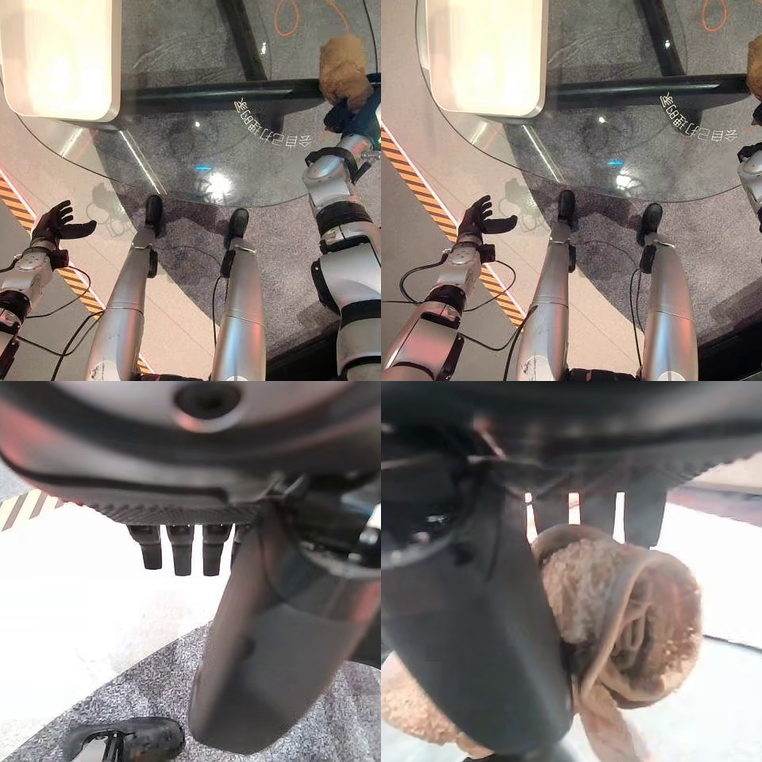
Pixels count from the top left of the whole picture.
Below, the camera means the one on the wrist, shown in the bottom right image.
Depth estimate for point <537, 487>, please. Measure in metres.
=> 0.068 m.
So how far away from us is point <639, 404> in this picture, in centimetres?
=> 4.9 cm.
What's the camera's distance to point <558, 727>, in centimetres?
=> 9.4 cm.
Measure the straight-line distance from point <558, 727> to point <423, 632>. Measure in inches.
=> 2.1 in.
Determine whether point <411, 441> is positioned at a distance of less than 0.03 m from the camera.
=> No.
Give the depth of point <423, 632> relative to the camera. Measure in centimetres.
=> 6.5 cm.
